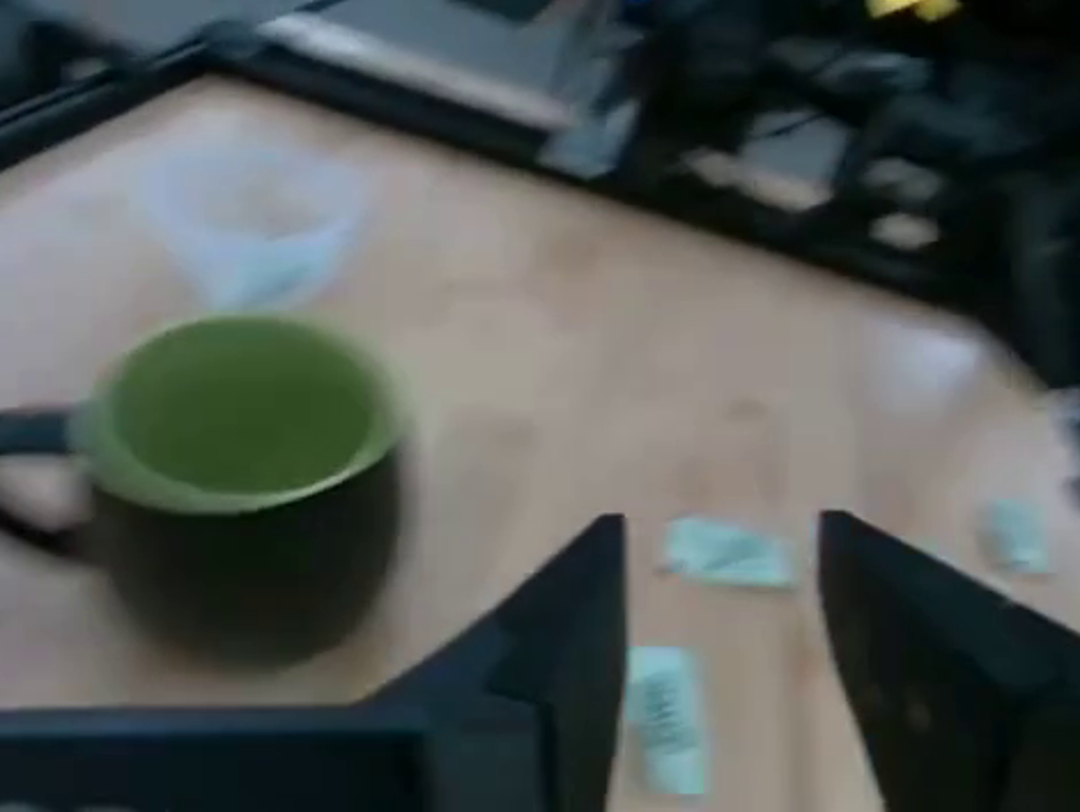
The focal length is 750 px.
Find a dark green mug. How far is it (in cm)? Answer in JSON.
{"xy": [233, 435], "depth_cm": 26.0}
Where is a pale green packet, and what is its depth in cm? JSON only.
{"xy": [667, 695], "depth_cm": 30.3}
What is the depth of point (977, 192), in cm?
28.6
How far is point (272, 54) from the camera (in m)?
0.606
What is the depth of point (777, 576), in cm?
36.8
